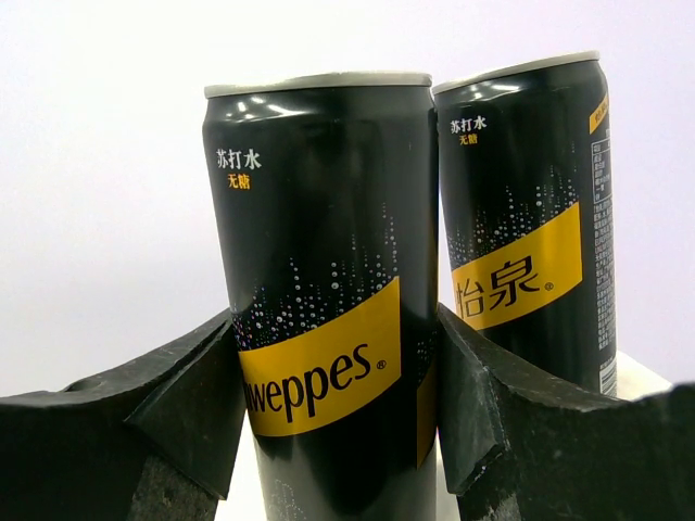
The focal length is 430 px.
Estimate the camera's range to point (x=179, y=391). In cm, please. around 8.6 centimetres
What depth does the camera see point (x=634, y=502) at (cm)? around 4.3 centimetres
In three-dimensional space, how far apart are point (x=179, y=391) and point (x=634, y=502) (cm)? around 7.7 centimetres
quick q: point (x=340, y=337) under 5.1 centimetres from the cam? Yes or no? no
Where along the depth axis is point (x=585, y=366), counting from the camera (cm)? around 14.5 centimetres
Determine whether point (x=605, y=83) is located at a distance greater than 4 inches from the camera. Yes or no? yes
